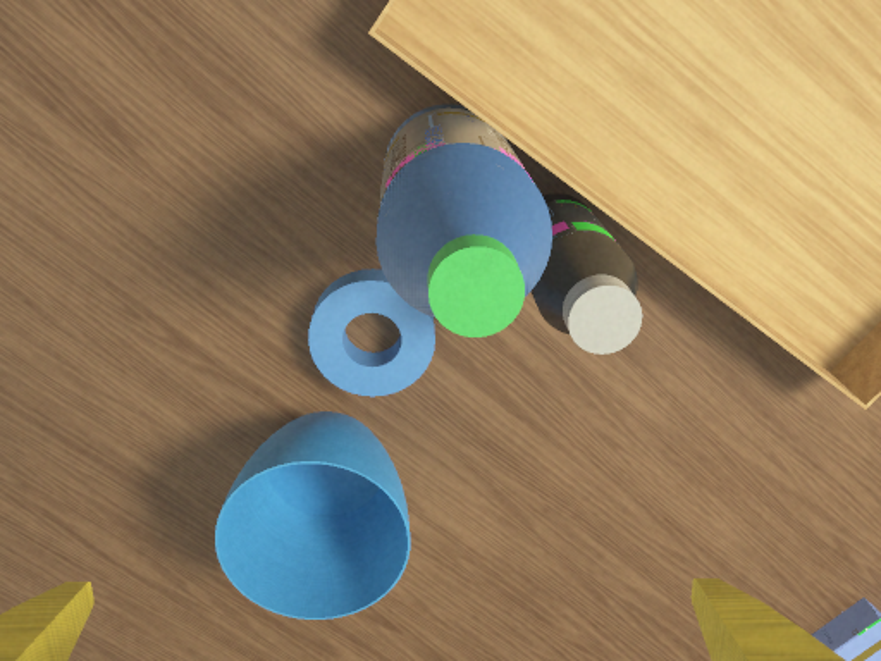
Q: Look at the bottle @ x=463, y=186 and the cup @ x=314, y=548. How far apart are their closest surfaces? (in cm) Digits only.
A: 10.6
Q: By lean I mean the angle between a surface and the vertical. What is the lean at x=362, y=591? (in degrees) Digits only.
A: 3
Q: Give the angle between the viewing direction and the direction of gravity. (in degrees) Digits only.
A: 23
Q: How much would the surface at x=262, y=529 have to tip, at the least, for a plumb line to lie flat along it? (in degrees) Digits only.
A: 13
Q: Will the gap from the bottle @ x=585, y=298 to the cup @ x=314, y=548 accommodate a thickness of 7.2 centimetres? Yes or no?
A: Yes.
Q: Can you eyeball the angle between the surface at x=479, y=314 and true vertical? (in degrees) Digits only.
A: 90
